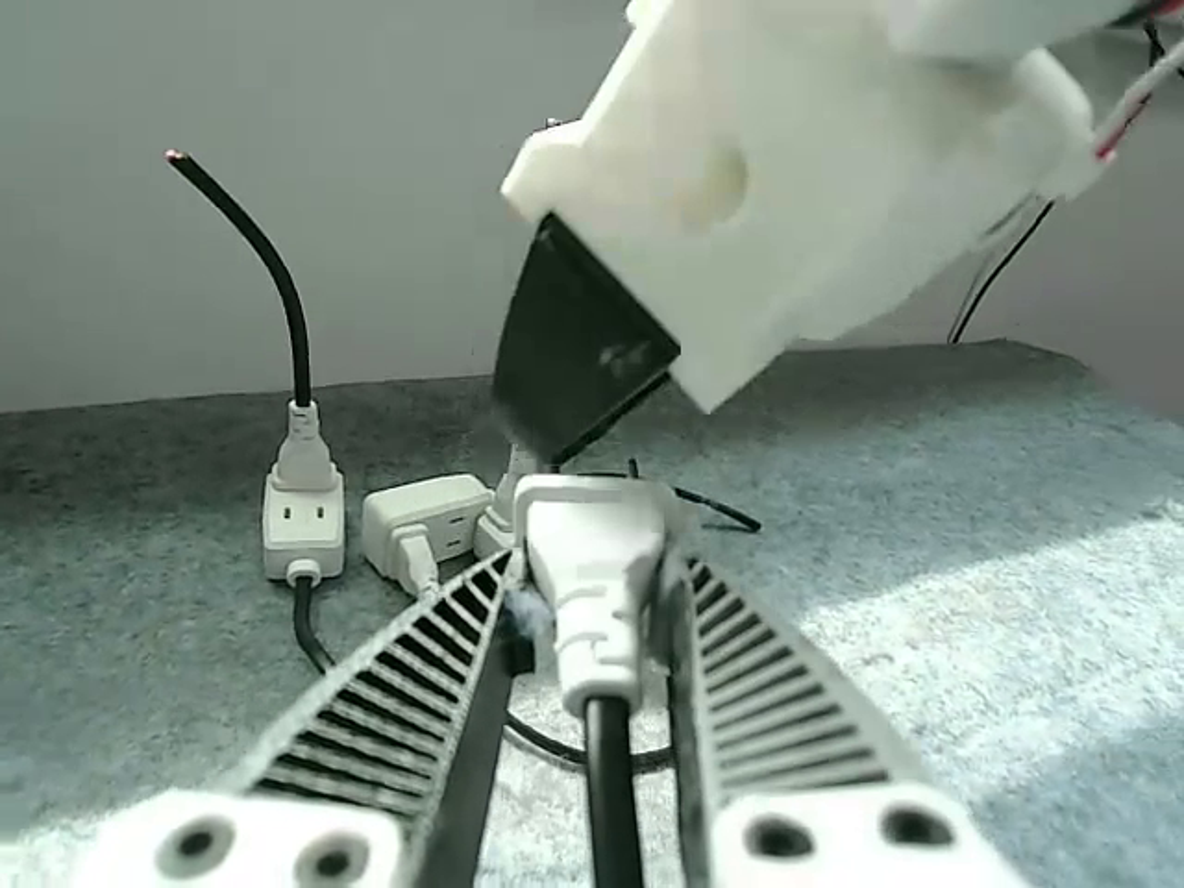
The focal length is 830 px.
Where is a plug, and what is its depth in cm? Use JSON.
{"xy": [306, 485], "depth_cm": 32.5}
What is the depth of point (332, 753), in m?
0.09
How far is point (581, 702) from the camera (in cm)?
10.7
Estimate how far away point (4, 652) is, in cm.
26.4
